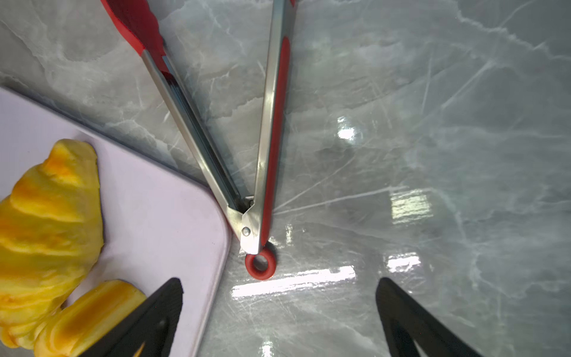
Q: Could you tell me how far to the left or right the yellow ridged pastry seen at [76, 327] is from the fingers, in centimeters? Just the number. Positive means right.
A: -14.8
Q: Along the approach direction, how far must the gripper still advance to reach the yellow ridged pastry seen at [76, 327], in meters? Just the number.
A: 0.019
